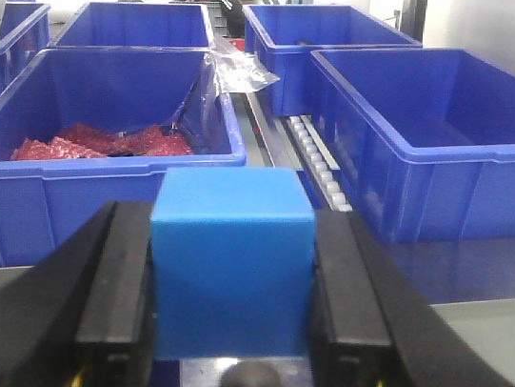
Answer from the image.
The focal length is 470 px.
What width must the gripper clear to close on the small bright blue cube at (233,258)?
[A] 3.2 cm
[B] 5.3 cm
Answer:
A
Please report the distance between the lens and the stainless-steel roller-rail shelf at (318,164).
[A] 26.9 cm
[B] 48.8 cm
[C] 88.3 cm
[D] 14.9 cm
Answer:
C
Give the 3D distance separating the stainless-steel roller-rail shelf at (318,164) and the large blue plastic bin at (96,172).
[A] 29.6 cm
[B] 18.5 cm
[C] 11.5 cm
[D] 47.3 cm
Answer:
D
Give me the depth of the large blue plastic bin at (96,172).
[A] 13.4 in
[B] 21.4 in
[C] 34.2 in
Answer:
B
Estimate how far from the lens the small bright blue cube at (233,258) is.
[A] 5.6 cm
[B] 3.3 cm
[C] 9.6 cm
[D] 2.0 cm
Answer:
C
